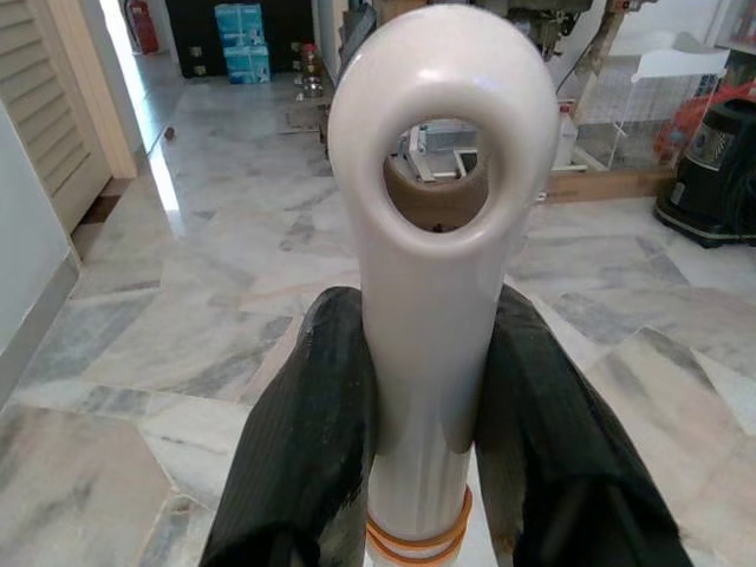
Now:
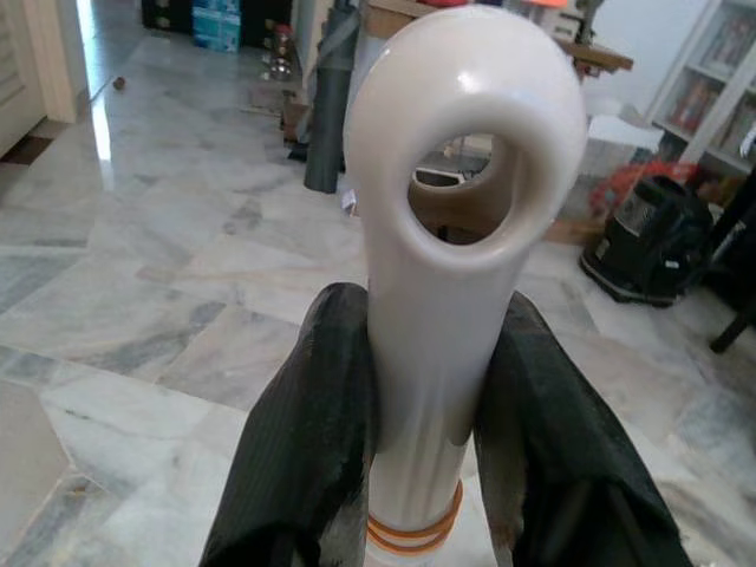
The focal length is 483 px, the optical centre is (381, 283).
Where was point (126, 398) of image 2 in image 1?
[213, 419]
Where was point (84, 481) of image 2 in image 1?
[186, 500]
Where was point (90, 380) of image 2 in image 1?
[179, 407]
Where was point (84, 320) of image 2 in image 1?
[167, 353]
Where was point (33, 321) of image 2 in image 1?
[124, 361]
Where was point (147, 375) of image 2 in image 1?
[229, 395]
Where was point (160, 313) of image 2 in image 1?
[233, 336]
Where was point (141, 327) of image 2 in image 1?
[217, 351]
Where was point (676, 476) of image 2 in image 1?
out of view
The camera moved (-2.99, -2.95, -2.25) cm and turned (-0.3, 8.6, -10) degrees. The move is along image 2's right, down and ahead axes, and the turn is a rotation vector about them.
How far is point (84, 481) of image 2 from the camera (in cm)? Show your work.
Same point in image 1: (186, 500)
Lens distortion: small
Without the rotation = (186, 500) rotated by (0.3, -8.6, 10) degrees = (58, 468)
Parallax in x = 58 - 84 = -26 px
Pixels from centre = 58 - 381 = -323 px
Depth = (focal length · move right - pixels from centre · move ahead) / parallax = (483 · (-2.99) - (-323) · (-2.25)) / (-26) = (-1444.17 - 726.75) / (-26) = -2170.92 / (-26) = 83.5 cm
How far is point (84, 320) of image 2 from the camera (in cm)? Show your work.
Same point in image 1: (167, 353)
Lens distortion: small
Without the rotation = (167, 353) rotated by (0.3, -8.6, 10) degrees = (64, 308)
Parallax in x = 64 - 84 = -20 px
Pixels from centre = 64 - 381 = -317 px
Depth = (focal length · move right - pixels from centre · move ahead) / parallax = (483 · (-2.99) - (-317) · (-2.25)) / (-20) = (-1444.17 - 713.25) / (-20) = -2157.42 / (-20) = 107.9 cm
